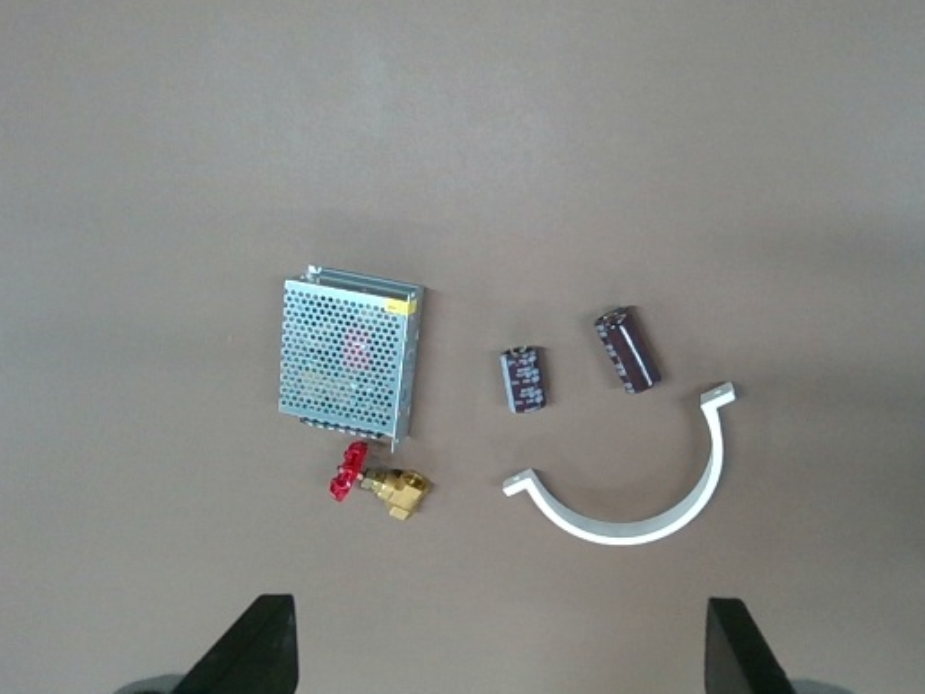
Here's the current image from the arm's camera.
<question>how far is the perforated metal power supply seen at (345, 356) off the gripper centerline, left or right? (in inches)</question>
<answer>Best guess: 5.7 inches left.</answer>
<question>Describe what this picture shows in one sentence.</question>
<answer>A perforated metal power supply, a brass valve with a red handle, two dark cylindrical capacitors and a white curved bracket lie on a plain grey-brown surface, with two dark gripper fingers at the bottom edge.</answer>
<question>distance camera the white curved bracket seen at (627, 534)
(in inches)</question>
<answer>About 22.4 inches from the camera.</answer>
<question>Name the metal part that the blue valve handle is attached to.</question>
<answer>The handle is red; it's on a brass valve body.</answer>
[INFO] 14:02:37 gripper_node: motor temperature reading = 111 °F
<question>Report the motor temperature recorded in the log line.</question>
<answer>111 °F</answer>
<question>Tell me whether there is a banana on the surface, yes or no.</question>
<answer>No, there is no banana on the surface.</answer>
